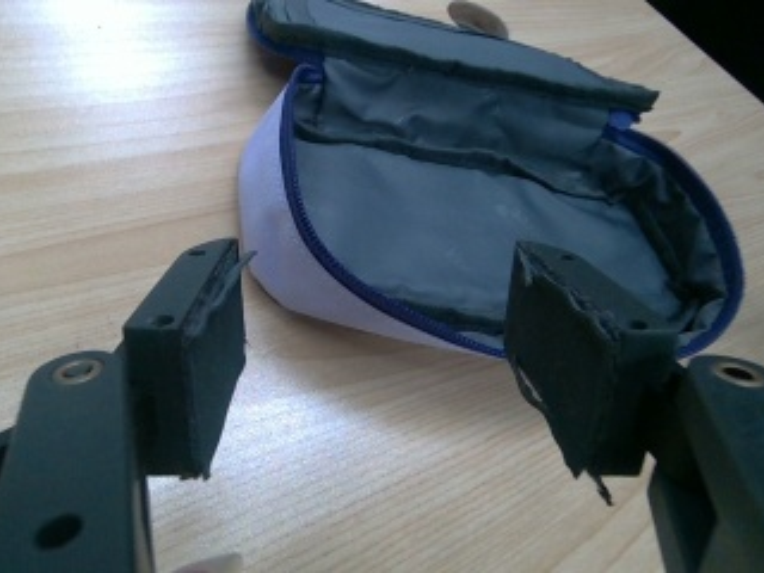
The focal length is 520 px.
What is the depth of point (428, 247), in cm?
21.9
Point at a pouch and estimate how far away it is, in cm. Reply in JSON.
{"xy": [442, 146], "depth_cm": 25.8}
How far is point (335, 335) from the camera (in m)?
0.19
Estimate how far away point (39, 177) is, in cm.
19.1
